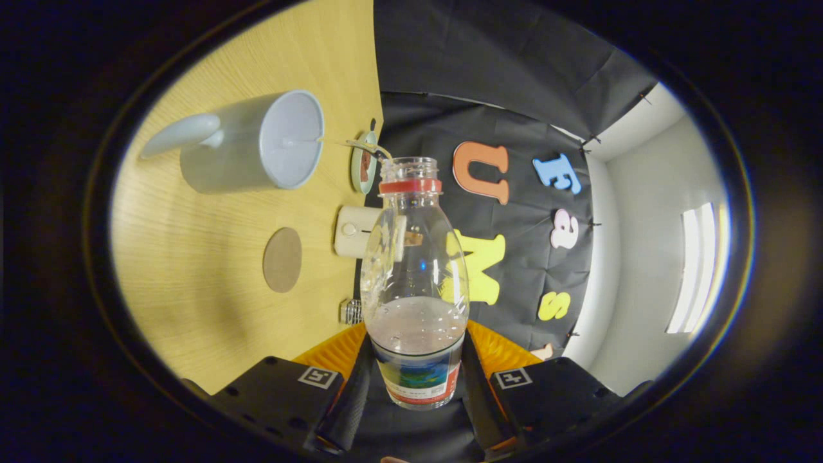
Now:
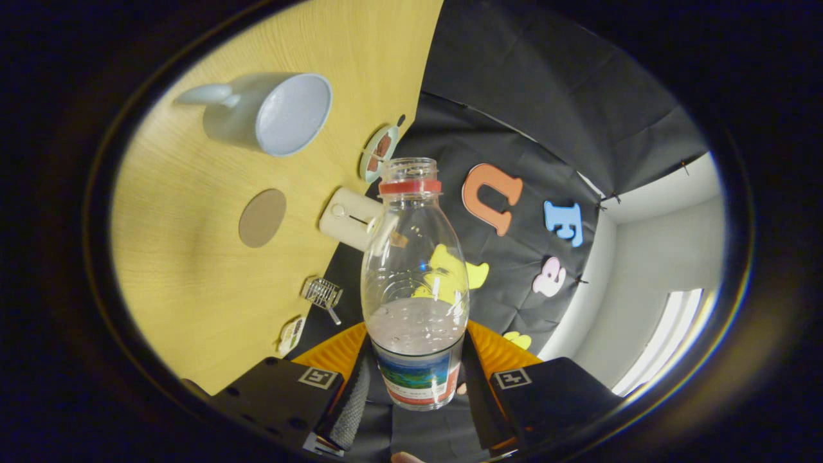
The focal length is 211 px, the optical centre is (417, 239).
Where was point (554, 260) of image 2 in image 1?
[562, 211]
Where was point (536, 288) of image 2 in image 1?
[555, 243]
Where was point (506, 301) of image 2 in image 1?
[532, 265]
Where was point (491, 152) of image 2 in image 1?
[467, 130]
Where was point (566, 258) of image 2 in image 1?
[572, 206]
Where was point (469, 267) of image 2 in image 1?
[489, 243]
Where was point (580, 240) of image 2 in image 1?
[579, 186]
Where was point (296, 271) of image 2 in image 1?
[329, 301]
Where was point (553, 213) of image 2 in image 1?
[544, 168]
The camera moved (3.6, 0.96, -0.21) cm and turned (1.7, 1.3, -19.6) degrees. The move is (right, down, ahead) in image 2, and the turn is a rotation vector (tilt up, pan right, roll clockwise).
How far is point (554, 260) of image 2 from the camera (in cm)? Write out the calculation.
Match in image 1: (562, 211)
Lens distortion: too large to triangulate
Estimated depth ≈ 103.9 cm
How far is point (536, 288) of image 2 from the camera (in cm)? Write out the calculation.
Match in image 1: (555, 243)
Lens distortion: too large to triangulate
Estimated depth ≈ 101.3 cm
